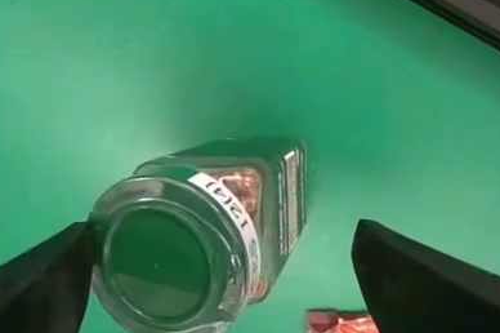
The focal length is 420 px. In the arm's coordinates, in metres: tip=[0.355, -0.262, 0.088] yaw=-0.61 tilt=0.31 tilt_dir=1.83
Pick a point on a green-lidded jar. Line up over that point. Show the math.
Green-lidded jar: at (197, 222)
Spot straight below the gripper: (233, 244)
Offset right in the image ≈ -0.006 m
Offset up in the image ≈ 0.010 m
Image right, in the arm's axes = (cos(yaw), sin(yaw)) = (cos(-0.61), sin(-0.61)) = (0.820, -0.573)
Image up, in the arm's axes = (-sin(yaw), cos(yaw)) = (0.573, 0.820)
Move = offset right × image right + offset up × image up = -0.006 × (0.820, -0.573) + 0.010 × (0.573, 0.820) = (0.001, 0.012) m
Target = tip + move = (0.355, -0.262) + (0.001, 0.012) = (0.356, -0.250) m
Length of the move = √(0.001² + 0.012²) = 0.012 m
Lined up to begin with (within 0.02 m)? 0.012 < 0.02, so yes
